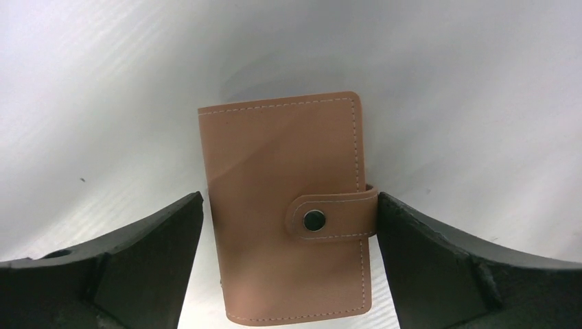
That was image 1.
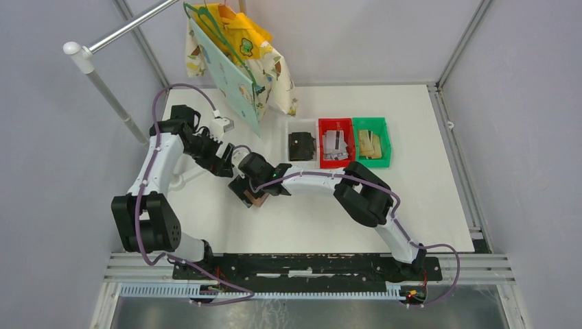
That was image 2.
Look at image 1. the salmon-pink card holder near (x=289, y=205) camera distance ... 13.0 centimetres.
